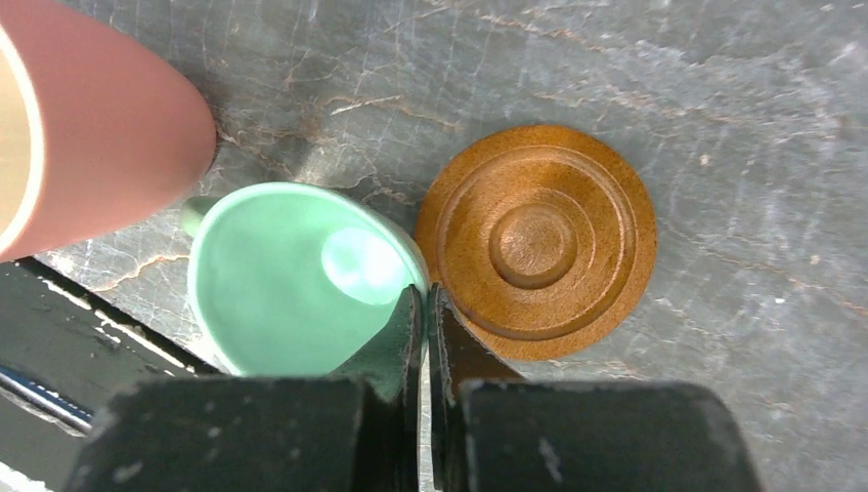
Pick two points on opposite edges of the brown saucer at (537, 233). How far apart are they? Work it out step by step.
Actual size ≈ 10.9 cm
Opposite edges: (473, 144), (610, 330)
Apparent size = √((610 - 473)² + (330 - 144)²) = 231 px
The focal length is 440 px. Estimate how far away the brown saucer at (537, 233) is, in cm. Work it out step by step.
Depth = focal length × actual size / apparent size = 440 × 10.9 / 231 = 20.8 cm
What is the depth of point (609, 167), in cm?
19.6
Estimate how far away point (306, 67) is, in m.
0.200
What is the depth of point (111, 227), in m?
0.151
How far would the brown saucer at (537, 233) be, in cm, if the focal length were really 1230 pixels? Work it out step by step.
Depth = focal length × actual size / apparent size = 1230 × 10.9 / 231 = 58.0 cm
